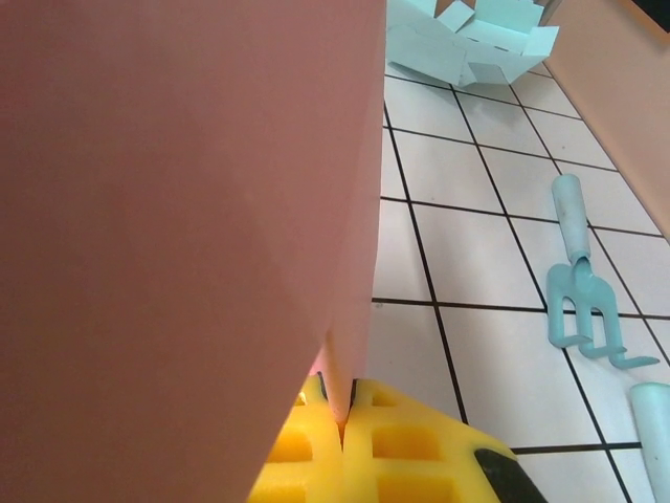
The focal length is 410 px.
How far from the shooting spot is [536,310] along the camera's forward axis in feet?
1.054

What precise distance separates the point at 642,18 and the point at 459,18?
23.0 cm

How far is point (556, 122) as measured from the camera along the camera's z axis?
1.720ft

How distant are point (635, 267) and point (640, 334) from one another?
0.083 metres

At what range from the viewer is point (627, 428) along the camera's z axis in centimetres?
28.0

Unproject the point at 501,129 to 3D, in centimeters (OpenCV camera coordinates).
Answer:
(19.3, -14.6, 47.5)

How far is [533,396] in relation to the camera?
10.80 inches

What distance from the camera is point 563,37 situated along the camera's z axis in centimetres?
64.8

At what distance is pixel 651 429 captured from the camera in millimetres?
260

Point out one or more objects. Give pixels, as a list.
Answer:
- pink sheet [178, 210]

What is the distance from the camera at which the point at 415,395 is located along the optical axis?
25.2 cm

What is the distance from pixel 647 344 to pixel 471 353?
170 mm

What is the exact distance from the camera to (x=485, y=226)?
1.195 ft

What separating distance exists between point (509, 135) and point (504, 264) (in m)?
0.202

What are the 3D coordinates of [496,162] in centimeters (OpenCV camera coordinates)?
(16.9, -9.7, 43.0)

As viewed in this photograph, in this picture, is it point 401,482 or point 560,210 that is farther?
point 560,210

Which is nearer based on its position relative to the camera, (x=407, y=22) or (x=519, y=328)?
(x=519, y=328)

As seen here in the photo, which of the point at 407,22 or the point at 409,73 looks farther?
the point at 407,22
